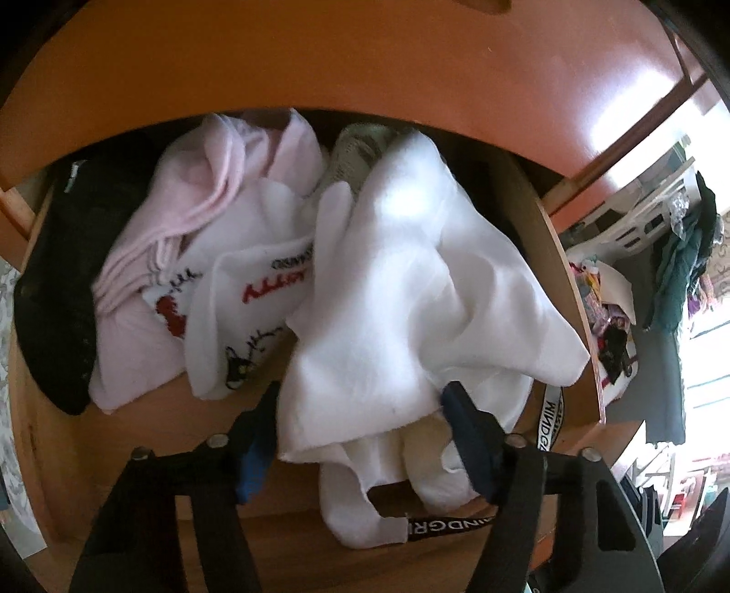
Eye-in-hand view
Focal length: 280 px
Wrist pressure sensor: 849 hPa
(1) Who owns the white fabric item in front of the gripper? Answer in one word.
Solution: Unknown
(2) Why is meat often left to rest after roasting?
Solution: Resting lets the juices settle back through the meat so it stays moist when cut.
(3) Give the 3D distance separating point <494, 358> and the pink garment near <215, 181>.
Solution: Somewhere around 13.3 cm.
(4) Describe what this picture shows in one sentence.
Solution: A dark two-fingered gripper reaches into an open wooden drawer holding white, pink and black fabric items, with a cluttered room visible to the right.
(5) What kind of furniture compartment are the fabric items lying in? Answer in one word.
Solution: Drawer
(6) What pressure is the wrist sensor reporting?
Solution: The wrist sensor is reporting 849 hPa.
